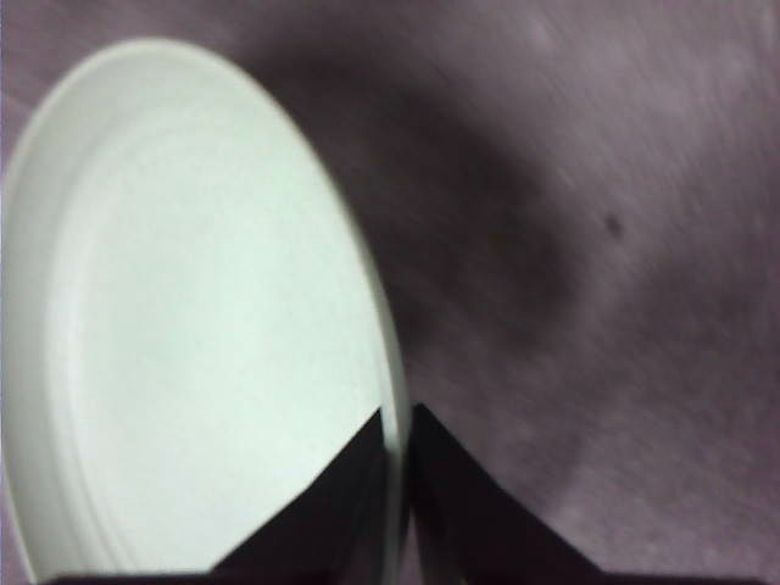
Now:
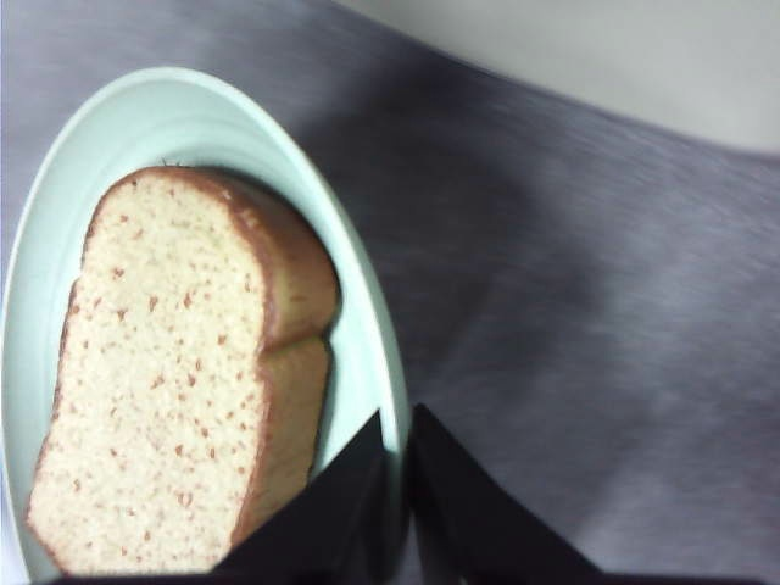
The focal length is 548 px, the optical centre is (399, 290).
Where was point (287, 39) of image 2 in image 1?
out of view
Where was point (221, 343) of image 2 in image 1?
out of view
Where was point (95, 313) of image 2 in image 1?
out of view
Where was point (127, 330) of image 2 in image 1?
out of view
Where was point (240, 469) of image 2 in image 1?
out of view
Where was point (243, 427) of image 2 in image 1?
out of view
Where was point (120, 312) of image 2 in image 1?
out of view
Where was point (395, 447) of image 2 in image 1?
moved
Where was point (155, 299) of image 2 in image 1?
out of view
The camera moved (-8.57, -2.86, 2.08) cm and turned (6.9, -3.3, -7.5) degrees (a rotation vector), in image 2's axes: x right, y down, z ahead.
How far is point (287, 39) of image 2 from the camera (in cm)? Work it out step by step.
Same point in image 1: out of view, so can't triangulate
Depth: about 25.5 cm
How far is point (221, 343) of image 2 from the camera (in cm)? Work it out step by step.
Same point in image 1: out of view, so can't triangulate
Depth: about 14.1 cm
